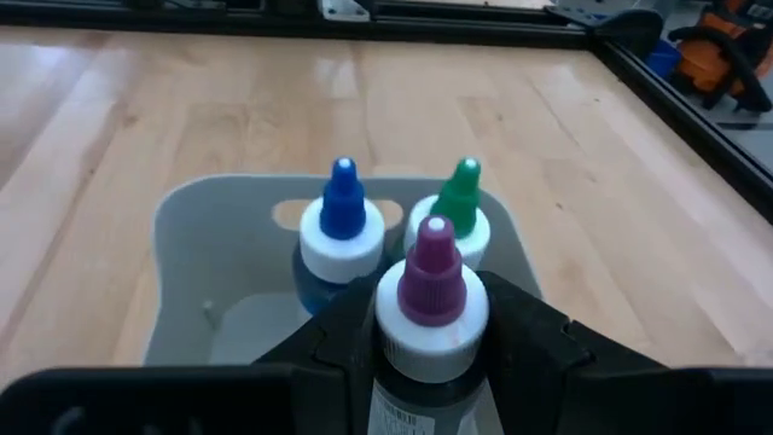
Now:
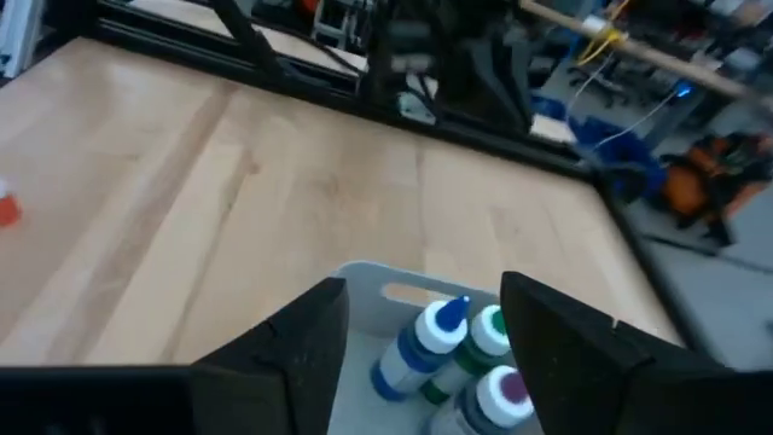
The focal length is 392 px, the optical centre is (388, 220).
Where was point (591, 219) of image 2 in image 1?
[596, 87]
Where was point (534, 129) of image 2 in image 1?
[500, 3]
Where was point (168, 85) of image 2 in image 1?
[10, 50]
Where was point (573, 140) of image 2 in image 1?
[554, 5]
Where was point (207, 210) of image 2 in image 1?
[57, 184]
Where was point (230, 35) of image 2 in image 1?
out of view
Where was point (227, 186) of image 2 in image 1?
[90, 149]
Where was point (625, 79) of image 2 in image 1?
out of view
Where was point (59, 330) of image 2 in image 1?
out of view
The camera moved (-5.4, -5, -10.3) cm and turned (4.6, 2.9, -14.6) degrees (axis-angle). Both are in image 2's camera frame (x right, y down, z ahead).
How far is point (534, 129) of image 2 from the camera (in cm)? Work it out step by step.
Match in image 1: (500, 3)
Lens distortion: small
Corrected for the turn = (500, 3) rotated by (-4.6, -2.9, 14.6) degrees = (520, 76)
Disparity in y = 76 − 129 = -53 px
Pixels from centre = 76 − 220 = -144 px
Depth = (focal length × move down − pixels from centre × move ahead) ÷ disparity = (392 × (-5) − (-144) × (-10.3)) ÷ (-53) = (-1960 − 1483.2) ÷ (-53) = -3443.2 ÷ (-53) = 65.0 cm
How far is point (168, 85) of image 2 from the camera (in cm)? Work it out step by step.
Match in image 1: (10, 50)
Lens distortion: small
Corrected for the turn = (10, 50) rotated by (-4.6, -2.9, 14.6) degrees = (40, -13)
Disparity in x = 40 − 168 = -128 px
Pixels from centre = 40 − 388 = -348 px
Depth = (focal length × move right − pixels from centre × move ahead) ÷ disparity = (392 × (-5.4) − (-348) × (-10.3)) ÷ (-128) = (-2116.8 − 3584.4) ÷ (-128) = -5701.2 ÷ (-128) = 44.5 cm
